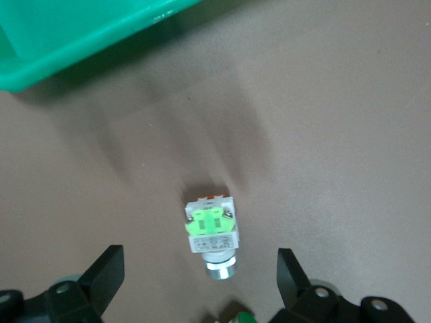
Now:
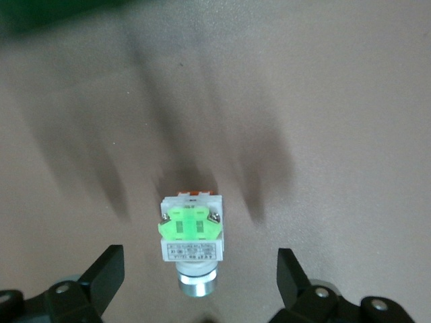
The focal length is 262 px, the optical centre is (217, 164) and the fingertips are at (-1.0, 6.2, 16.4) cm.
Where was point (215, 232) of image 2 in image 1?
[230, 226]
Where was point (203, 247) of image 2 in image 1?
[222, 238]
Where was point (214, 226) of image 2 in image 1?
[228, 221]
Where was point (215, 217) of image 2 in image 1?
[228, 214]
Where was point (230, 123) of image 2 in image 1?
[232, 139]
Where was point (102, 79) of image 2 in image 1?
[129, 117]
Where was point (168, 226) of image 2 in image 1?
[193, 225]
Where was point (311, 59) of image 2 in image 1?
[290, 81]
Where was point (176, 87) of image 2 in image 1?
[186, 116]
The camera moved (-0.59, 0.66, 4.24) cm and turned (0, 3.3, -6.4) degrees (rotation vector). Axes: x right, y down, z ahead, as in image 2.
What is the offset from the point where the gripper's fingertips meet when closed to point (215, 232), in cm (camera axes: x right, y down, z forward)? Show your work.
In image 1: (230, 226)
Lens distortion: small
Without the rotation = (230, 226) rotated by (0, -3.3, 6.4) degrees = (208, 226)
Parallax in x = 208 - 215 = -7 px, too small to triangulate
Depth ≈ 15.3 cm
Right of the camera = (x - centre x) × depth / focal length = (215 - 217) × 15.3 / 262 = -0.1 cm
Down from the camera = (y - centre y) × depth / focal length = (232 - 164) × 15.3 / 262 = 4.0 cm
Offset = (right, down, depth) - fingertips = (-0.1, 4.0, 15.3) - (-1.0, 6.2, 16.4) = (0.9, -2.2, -1.1) cm
Between the fingers? no
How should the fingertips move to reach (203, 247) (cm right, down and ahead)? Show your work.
In image 1: (222, 238)
Lens distortion: small, but the point shifts too little to triangulate reliably
Depth ≈ 15.5 cm
Right of the camera = (x - centre x) × depth / focal length = (203 - 217) × 15.5 / 262 = -0.8 cm
Down from the camera = (y - centre y) × depth / focal length = (247 - 164) × 15.5 / 262 = 4.9 cm
Offset = (right, down, depth) - fingertips = (-0.8, 4.9, 15.5) - (-1.0, 6.2, 16.4) = (0.2, -1.3, -0.9) cm
Between the fingers? maybe
